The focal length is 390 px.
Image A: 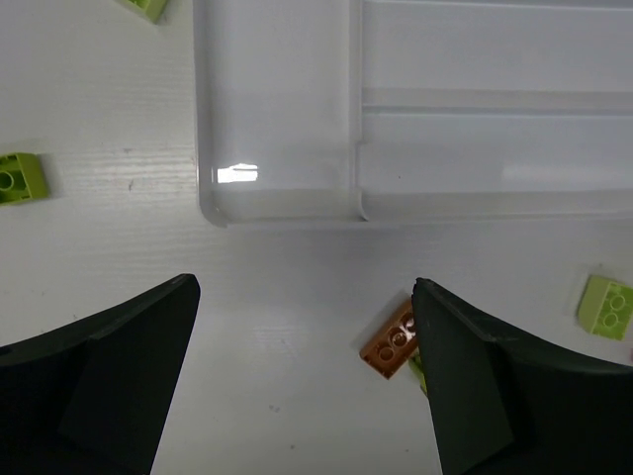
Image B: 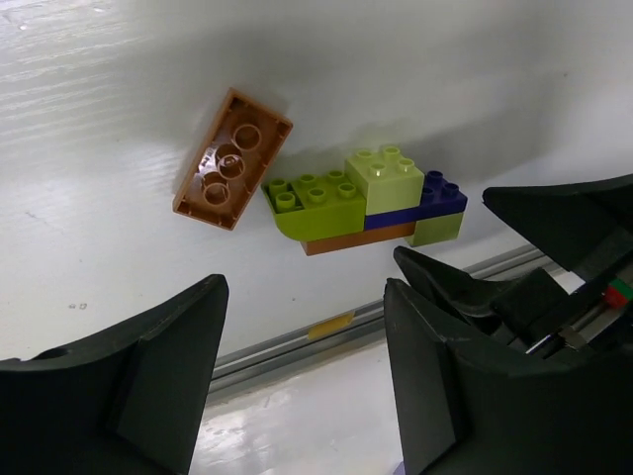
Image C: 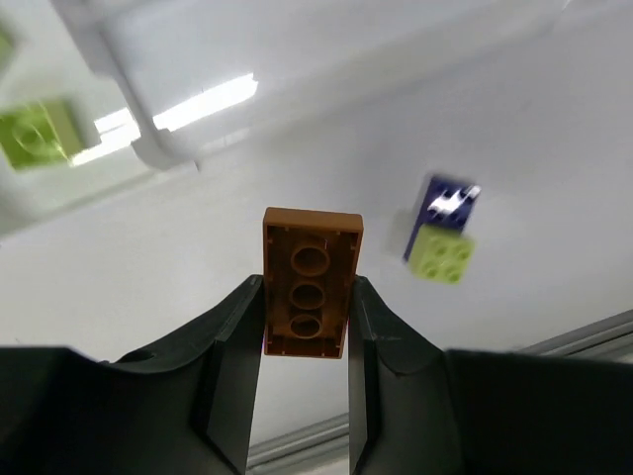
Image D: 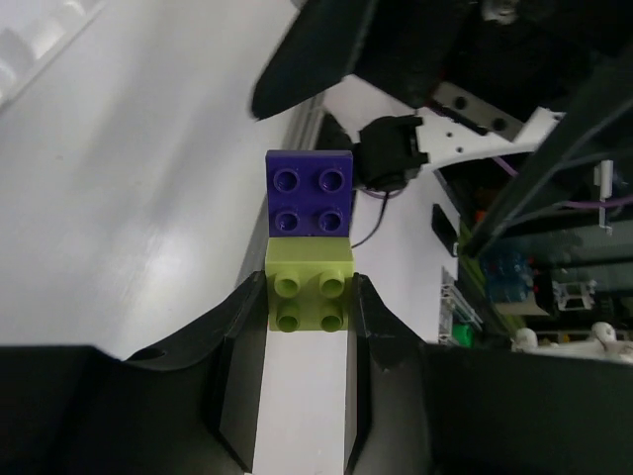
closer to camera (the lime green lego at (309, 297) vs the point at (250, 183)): lime green lego at (309, 297)
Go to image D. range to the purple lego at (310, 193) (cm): 14.6
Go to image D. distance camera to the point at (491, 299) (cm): 425.3
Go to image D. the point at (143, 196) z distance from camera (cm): 34.3
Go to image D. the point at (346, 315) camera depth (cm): 14.3
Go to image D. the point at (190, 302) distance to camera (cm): 36.4
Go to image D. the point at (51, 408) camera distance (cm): 3.1
